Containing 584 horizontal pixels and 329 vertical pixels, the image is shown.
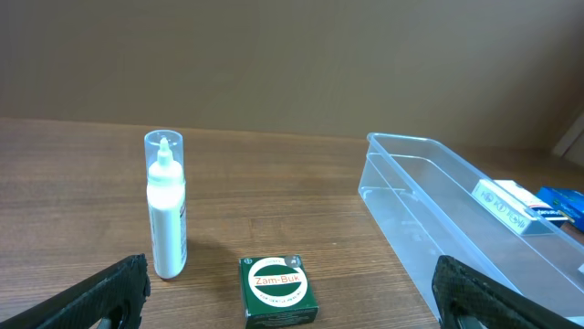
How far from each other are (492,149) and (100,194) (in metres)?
0.90

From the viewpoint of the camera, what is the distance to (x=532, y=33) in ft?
2.15

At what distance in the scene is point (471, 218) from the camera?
0.41 metres

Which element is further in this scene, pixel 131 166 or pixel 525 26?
pixel 525 26

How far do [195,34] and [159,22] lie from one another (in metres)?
0.06

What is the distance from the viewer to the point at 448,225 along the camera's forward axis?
0.28 metres

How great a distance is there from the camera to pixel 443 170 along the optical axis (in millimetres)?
458

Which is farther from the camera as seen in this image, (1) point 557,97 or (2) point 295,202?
(1) point 557,97

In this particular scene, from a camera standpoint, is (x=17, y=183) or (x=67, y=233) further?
(x=17, y=183)

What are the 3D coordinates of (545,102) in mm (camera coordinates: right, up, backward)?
(668, 166, -777)

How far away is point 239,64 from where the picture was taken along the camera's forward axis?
546 mm

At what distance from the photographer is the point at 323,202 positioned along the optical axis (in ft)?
1.47

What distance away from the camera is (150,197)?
0.24 m

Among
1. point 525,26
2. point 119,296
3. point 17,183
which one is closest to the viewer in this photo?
point 119,296

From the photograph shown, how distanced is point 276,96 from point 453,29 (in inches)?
15.37

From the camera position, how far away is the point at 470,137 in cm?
78.2

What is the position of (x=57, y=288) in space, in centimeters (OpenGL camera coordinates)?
(-20.9, -10.9, -26.0)

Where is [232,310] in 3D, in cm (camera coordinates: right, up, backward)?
(-5.6, -13.3, -27.1)

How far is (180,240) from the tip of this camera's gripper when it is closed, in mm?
205

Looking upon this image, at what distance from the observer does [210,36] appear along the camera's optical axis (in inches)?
20.05

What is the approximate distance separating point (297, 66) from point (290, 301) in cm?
44.1

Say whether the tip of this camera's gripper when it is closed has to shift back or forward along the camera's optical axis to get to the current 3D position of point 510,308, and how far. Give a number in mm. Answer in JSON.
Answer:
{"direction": "back", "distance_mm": 32}

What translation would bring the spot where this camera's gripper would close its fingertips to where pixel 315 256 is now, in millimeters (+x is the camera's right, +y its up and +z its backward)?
(27, -73, -254)

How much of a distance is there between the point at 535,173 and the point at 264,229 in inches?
27.65

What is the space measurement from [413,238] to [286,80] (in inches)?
15.04

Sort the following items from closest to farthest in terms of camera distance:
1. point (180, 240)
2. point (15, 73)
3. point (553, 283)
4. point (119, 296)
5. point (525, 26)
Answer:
point (119, 296) → point (180, 240) → point (553, 283) → point (15, 73) → point (525, 26)

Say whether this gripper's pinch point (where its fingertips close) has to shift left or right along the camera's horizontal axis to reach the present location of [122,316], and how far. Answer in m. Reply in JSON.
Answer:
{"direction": "left", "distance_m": 0.047}
